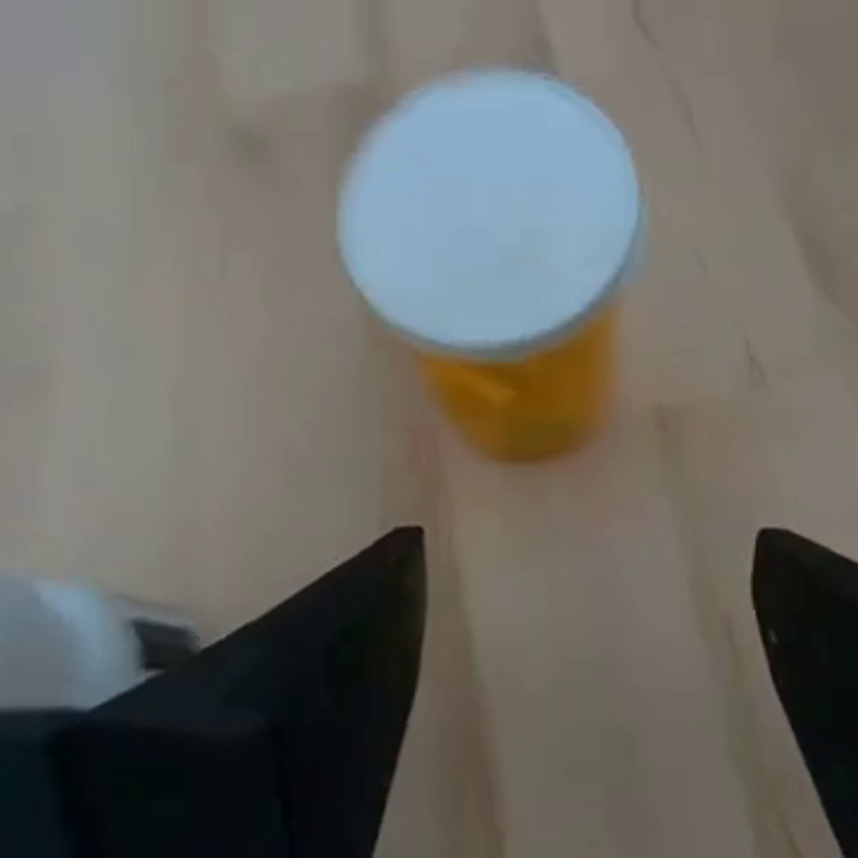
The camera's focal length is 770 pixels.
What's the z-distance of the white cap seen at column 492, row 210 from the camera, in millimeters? approximately 113 millimeters
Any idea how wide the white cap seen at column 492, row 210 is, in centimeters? approximately 4.5 centimeters
